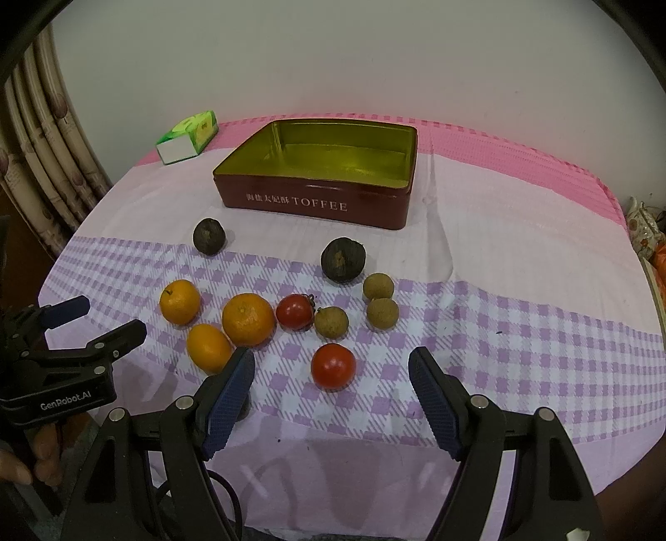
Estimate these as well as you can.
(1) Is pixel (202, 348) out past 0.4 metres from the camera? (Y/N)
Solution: N.
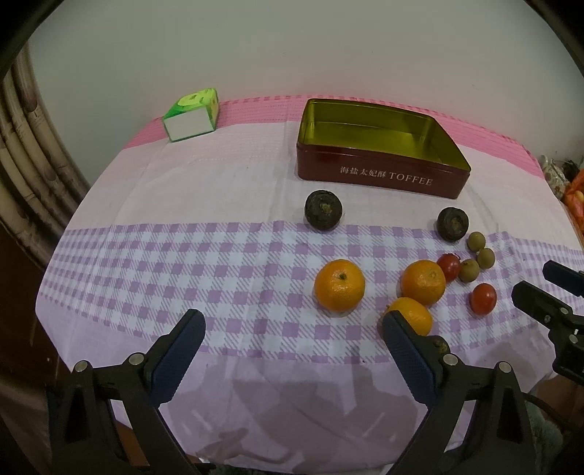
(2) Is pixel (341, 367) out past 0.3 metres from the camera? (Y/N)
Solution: N.
